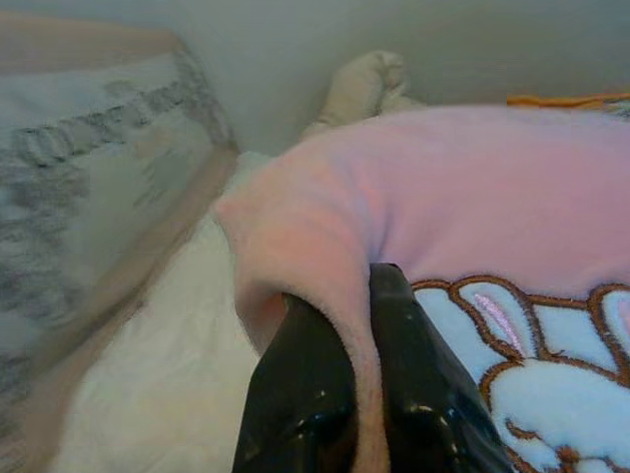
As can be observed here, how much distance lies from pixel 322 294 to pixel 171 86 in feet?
4.093

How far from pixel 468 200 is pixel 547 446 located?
6.7 centimetres

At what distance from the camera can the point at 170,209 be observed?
951 mm

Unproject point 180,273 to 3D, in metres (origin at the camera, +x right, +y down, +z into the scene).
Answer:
(-0.263, 0.072, 0.804)

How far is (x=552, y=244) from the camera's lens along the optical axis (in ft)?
0.376

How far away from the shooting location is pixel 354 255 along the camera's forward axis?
0.268ft

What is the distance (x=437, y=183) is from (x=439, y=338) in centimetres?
7.2

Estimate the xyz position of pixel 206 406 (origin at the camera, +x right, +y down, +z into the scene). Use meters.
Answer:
(-0.132, 0.207, 0.498)

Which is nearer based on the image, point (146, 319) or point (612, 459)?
point (612, 459)

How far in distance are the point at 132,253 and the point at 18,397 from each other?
1.116 feet

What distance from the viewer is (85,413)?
50.9cm

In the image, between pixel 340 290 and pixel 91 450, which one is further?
pixel 91 450

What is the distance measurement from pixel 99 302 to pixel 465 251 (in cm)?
67.3

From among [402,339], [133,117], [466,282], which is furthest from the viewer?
[133,117]

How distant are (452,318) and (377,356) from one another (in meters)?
0.046

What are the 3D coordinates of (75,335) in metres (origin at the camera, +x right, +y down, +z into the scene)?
(-0.339, 0.140, 0.580)

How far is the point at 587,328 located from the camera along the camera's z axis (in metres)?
0.102

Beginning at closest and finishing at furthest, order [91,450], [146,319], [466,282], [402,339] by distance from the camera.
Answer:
[402,339] → [466,282] → [91,450] → [146,319]

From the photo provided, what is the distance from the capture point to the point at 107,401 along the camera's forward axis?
0.521 metres

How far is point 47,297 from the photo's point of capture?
550 mm

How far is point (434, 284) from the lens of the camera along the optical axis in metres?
0.106

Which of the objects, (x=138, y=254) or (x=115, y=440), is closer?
(x=115, y=440)

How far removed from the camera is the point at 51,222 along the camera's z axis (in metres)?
0.593
